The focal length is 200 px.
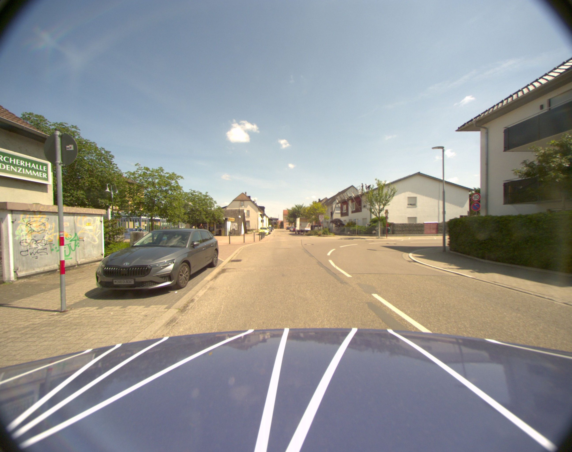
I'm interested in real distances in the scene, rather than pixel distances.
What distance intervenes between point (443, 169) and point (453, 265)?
667 cm

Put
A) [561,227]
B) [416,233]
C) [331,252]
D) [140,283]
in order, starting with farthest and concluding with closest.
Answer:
[416,233] > [331,252] > [561,227] > [140,283]

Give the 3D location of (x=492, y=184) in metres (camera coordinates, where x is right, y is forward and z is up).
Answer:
(13.01, 12.75, 2.75)

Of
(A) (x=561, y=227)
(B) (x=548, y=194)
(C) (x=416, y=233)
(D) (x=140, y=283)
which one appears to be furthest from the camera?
(C) (x=416, y=233)

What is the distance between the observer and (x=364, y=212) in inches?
1225

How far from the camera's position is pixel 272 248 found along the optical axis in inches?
573

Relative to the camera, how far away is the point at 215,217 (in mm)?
23417

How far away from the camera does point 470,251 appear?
9.37m

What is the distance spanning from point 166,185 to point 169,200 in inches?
53.3

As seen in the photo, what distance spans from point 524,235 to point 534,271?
1.24m

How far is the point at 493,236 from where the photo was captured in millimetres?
8007

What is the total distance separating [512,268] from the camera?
7.37 meters

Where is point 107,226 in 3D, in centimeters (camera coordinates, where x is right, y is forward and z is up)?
(-788, 882, 8)

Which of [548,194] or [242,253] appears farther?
[242,253]

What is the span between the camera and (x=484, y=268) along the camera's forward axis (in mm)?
7757

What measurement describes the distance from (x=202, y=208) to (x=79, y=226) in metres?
16.3

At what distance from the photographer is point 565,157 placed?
6.79 meters

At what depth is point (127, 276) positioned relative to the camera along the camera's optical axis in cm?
410

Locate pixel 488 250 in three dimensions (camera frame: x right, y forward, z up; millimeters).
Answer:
(8240, 8220, -927)

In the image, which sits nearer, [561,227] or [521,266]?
[561,227]

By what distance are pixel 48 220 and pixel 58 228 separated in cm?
40

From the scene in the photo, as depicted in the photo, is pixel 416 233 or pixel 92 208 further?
pixel 416 233

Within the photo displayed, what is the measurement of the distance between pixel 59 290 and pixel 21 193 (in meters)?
5.13
